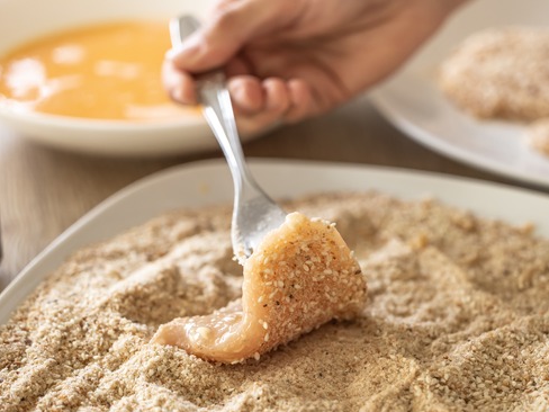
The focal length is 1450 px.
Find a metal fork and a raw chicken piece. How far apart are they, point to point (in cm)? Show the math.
Metal fork: pixel (225, 133), depth ~ 74.3 cm
Raw chicken piece: pixel (278, 294), depth ~ 62.7 cm
Difference in the image plane ~ 8.5 cm
Depth difference = 74.3 - 62.7 = 11.6 cm
Total distance = sqrt(difference in the image plane**2 + depth difference**2) = sqrt(8.5**2 + 11.6**2) = 14.4 cm
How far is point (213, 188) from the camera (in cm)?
76.0
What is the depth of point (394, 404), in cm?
60.6
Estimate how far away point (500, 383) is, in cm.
62.3
